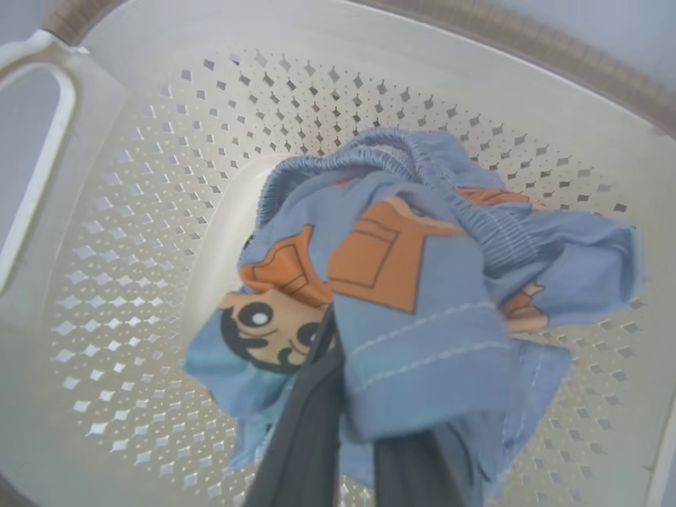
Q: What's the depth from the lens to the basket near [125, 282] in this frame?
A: about 0.202 m
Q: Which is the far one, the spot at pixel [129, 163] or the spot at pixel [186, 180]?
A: the spot at pixel [186, 180]
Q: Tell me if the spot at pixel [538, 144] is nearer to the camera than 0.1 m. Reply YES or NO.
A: NO
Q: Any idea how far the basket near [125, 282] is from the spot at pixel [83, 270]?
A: about 0.026 m
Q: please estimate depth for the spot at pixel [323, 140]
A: about 0.224 m
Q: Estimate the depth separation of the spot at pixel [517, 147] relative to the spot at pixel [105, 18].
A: about 0.029 m
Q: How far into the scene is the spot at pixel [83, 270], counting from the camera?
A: about 0.178 m
